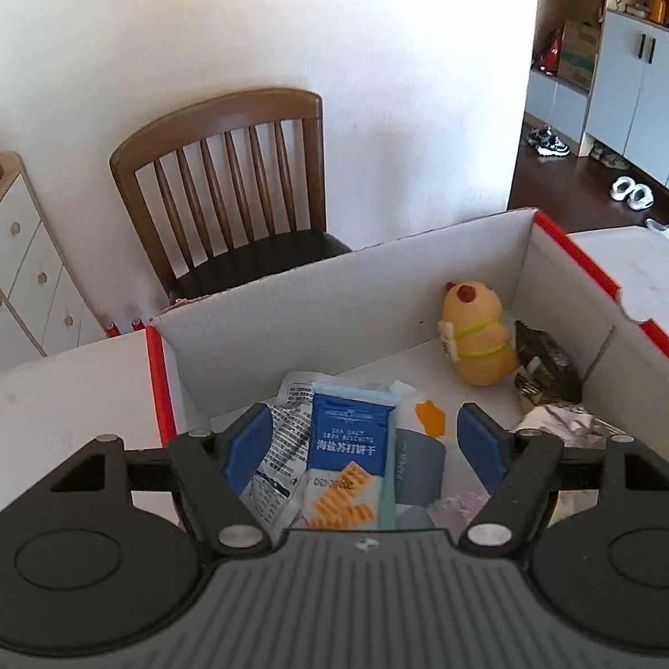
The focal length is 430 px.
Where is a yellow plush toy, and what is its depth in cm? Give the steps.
Position in the image: (481, 340)
Edge pixels: (442, 344), (504, 321)
Size in pixels = sqrt((504 - 442)^2 + (344 - 321)^2) = 66 px
Real size: about 4.6 cm
Depth = focal length * real size / size in pixels = 430 * 4.6 / 66 = 30.0 cm
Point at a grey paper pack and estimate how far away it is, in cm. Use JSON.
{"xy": [418, 462], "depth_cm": 23.6}
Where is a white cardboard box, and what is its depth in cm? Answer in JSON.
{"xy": [348, 295], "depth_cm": 27.2}
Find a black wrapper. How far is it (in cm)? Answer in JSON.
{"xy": [543, 360], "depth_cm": 26.9}
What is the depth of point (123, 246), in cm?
92.0
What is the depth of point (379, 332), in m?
0.309
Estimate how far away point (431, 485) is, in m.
0.235
